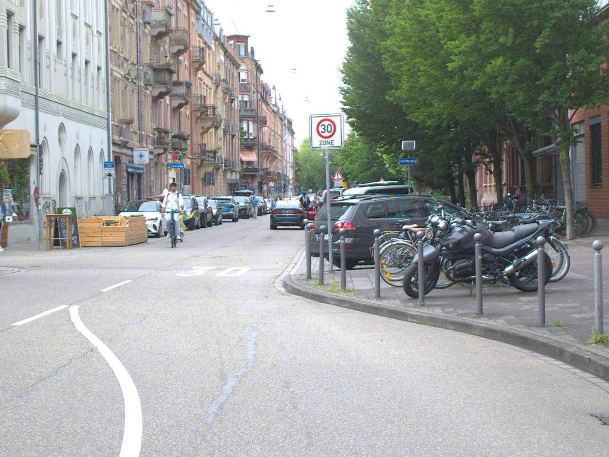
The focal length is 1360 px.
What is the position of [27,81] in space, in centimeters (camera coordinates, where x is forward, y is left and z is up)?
(4221, 861, 453)

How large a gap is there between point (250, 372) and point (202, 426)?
9.34 ft

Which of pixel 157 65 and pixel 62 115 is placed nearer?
pixel 62 115

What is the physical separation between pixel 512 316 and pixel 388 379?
4.66 m

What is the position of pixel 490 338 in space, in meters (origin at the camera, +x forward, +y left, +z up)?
(15.02, -2.04, -1.20)

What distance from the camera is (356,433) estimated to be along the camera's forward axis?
29.4 ft

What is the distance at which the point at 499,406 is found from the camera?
1023 cm

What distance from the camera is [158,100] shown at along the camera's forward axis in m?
75.7

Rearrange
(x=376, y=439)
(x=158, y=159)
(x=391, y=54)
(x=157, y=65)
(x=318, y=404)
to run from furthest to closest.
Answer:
(x=157, y=65), (x=158, y=159), (x=391, y=54), (x=318, y=404), (x=376, y=439)

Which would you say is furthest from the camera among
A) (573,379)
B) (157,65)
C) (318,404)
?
(157,65)

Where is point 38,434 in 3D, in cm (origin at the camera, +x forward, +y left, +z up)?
(894, 175, -134)

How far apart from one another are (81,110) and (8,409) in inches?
1786

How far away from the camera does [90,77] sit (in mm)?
56865

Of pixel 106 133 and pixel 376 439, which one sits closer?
pixel 376 439

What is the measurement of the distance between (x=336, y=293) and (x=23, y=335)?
6267 mm

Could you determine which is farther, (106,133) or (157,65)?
(157,65)

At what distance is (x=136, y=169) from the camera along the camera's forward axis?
220 feet

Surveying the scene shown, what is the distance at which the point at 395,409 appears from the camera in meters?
10.0

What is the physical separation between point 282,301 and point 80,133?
117 feet

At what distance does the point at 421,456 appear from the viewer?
8207 mm

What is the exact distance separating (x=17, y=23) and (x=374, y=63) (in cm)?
2081

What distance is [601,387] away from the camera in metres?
11.2

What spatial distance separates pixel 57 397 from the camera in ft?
34.6
